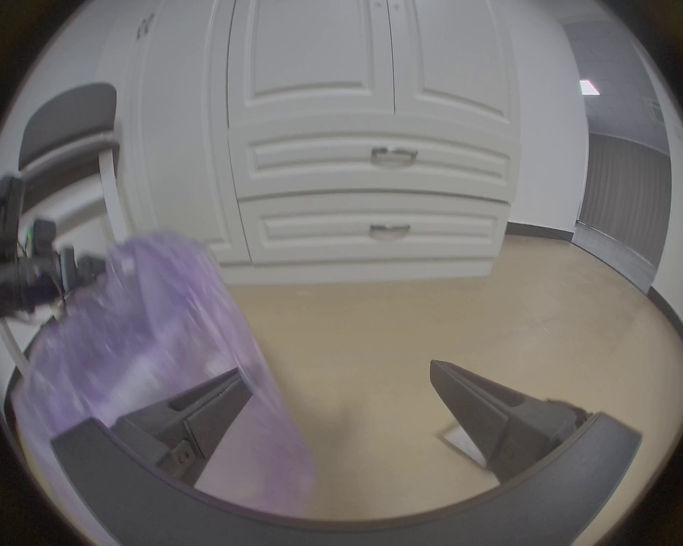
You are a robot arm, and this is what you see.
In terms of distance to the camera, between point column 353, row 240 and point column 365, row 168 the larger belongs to point column 353, row 240.
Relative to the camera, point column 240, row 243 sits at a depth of 0.484 meters.
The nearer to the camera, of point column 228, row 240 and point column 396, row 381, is point column 396, row 381.
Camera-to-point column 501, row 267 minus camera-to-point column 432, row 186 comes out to 0.203 meters.
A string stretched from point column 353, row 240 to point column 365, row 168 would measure 0.183 meters.
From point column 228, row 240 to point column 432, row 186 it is 0.572 meters.
